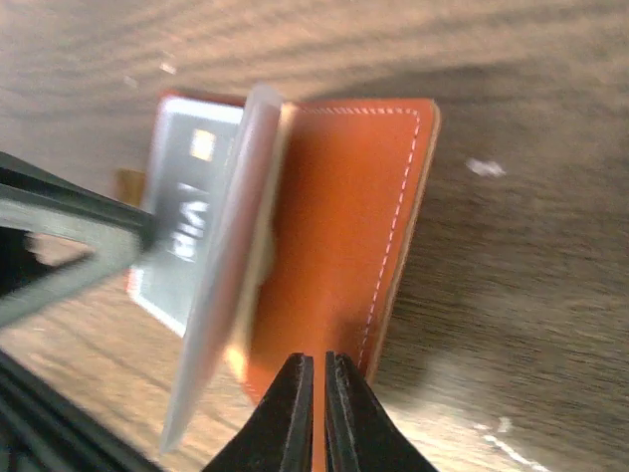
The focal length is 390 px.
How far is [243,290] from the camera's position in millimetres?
137

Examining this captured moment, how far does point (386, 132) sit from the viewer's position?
0.340 ft

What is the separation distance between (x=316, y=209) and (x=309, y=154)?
18 millimetres

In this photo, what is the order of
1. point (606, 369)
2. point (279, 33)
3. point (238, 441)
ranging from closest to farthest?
point (238, 441)
point (606, 369)
point (279, 33)

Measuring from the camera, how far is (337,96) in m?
0.139

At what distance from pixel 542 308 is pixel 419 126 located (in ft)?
0.195

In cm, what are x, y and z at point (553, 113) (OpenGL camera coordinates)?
(6.4, 3.3, -10.3)

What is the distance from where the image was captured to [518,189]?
0.108 m

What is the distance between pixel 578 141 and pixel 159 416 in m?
0.211

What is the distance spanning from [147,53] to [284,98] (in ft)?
0.325

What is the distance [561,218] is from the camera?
0.336 feet

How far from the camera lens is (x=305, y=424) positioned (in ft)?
0.213

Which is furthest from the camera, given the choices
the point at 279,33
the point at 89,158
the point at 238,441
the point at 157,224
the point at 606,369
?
the point at 89,158

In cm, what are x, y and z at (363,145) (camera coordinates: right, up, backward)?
(1.4, 2.5, -10.8)

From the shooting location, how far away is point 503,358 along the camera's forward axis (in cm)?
11.0

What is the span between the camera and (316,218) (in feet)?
0.390

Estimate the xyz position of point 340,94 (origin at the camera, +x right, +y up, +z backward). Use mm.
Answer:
(9, 51, -139)

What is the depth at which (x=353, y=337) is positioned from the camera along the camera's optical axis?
10.5 cm

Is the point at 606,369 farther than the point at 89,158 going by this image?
No

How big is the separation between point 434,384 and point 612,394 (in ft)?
0.147

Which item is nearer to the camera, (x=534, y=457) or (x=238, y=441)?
(x=238, y=441)

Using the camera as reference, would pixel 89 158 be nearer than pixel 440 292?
No
